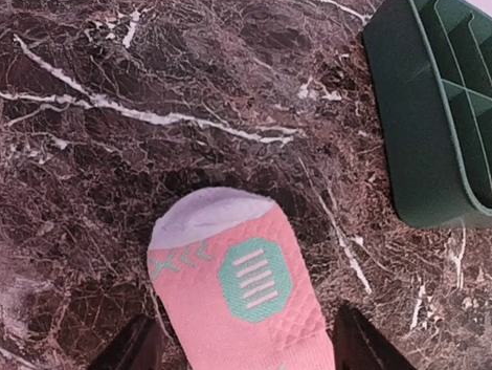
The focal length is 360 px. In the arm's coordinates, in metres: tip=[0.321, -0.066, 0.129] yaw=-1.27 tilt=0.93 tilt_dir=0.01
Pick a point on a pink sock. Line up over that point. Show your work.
Pink sock: at (230, 279)
Where the gripper would land: (175, 314)
Error right in the image ≈ 0.031 m
Error up in the image ≈ 0.022 m
Image right, in the arm's axes = (cos(yaw), sin(yaw)) = (cos(-1.27), sin(-1.27)) = (0.296, -0.955)
Image up, in the arm's axes = (-sin(yaw), cos(yaw)) = (0.955, 0.296)
Move = error right × image right + error up × image up = 0.031 × (0.296, -0.955) + 0.022 × (0.955, 0.296) = (0.030, -0.023) m
Target = tip + move = (0.321, -0.066) + (0.030, -0.023) = (0.351, -0.089) m
Distance to move = √(0.030² + (-0.023)²) = 0.038 m
Already lined up (within 0.02 m)? 0.038 ≥ 0.02, so no
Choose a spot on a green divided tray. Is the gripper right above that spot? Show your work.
Green divided tray: at (482, 145)
Where the gripper would land: (175, 314)
Error right in the image ≈ 0.229 m
Error up in the image ≈ 0.110 m
Image right, in the arm's axes = (cos(yaw), sin(yaw)) = (cos(-1.27), sin(-1.27)) = (0.296, -0.955)
Image up, in the arm's axes = (-sin(yaw), cos(yaw)) = (0.955, 0.296)
Move = error right × image right + error up × image up = 0.229 × (0.296, -0.955) + 0.110 × (0.955, 0.296) = (0.173, -0.186) m
Target = tip + move = (0.321, -0.066) + (0.173, -0.186) = (0.494, -0.252) m
Distance to move = √(0.173² + (-0.186)²) = 0.254 m
Lined up (within 0.02 m)? 0.254 ≥ 0.02, so no
